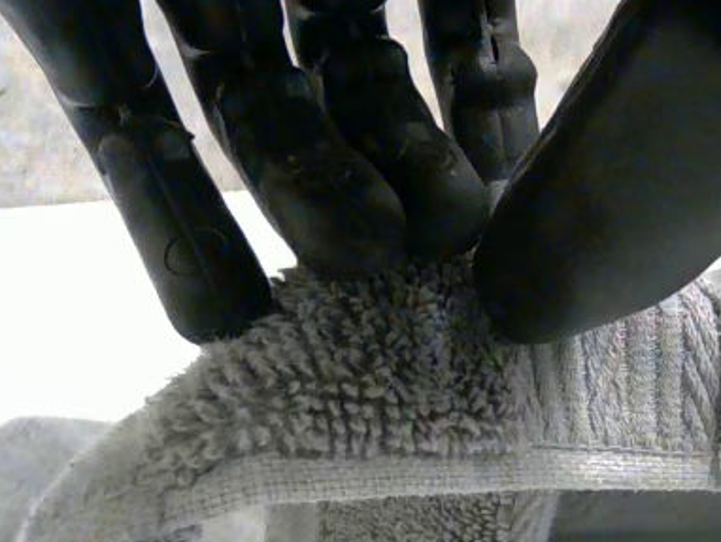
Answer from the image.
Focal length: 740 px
**Check whether the distance from the camera to the spot at (552, 82) exceeds 40 cm. (Y/N)**
Y.

**the camera and the spot at (83, 293) more than 80 cm apart? (Y/N)**
N.

**the spot at (121, 363) vs the spot at (572, 38), which is further away**
The spot at (572, 38).

